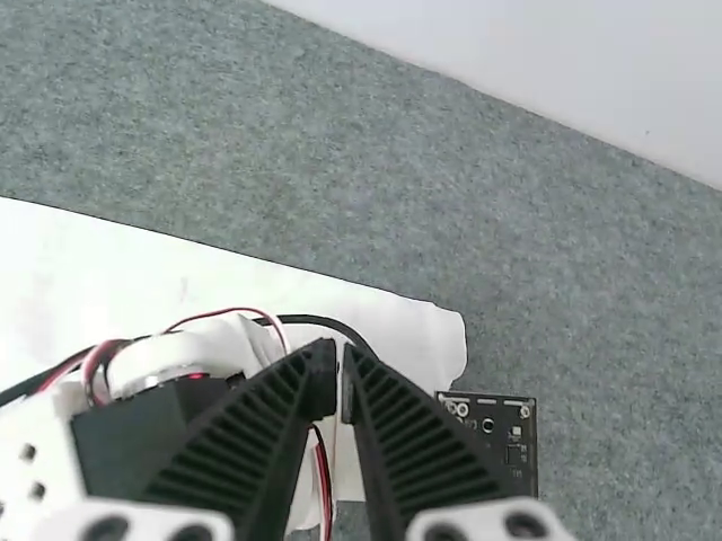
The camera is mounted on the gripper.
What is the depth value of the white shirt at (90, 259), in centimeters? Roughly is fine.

Around 33 cm.

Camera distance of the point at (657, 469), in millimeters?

Roughly 396 mm.

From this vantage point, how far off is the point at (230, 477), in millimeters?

It's about 88 mm away.

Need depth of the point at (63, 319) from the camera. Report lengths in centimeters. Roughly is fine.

The camera is 31 cm from the point at (63, 319).

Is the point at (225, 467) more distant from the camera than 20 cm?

No.

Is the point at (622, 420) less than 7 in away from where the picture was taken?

No.

